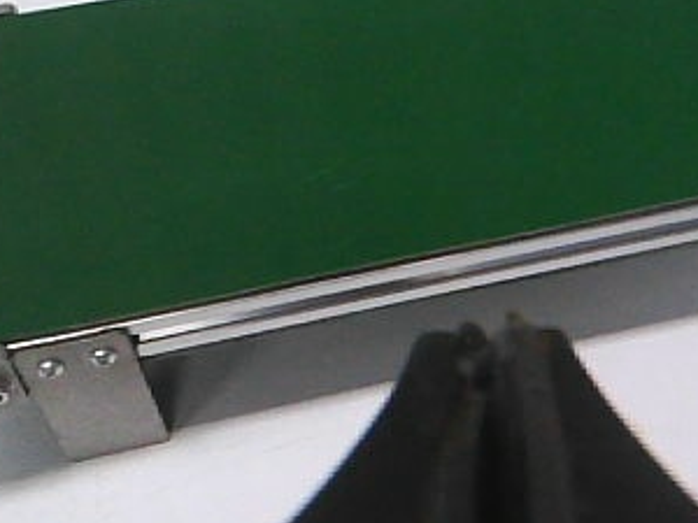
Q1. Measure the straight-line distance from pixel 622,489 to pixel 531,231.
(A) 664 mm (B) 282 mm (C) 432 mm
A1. (B) 282 mm

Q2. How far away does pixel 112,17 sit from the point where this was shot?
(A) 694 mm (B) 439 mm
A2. (B) 439 mm

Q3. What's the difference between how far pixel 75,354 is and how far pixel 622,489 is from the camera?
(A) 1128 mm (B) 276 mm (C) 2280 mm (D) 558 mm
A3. (B) 276 mm

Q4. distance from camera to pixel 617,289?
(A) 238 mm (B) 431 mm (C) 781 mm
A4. (B) 431 mm

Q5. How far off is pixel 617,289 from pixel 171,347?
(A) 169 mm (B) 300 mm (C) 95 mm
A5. (A) 169 mm

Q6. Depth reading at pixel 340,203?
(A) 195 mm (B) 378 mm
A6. (B) 378 mm

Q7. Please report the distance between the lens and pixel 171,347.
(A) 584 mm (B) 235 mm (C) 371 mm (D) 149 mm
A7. (C) 371 mm

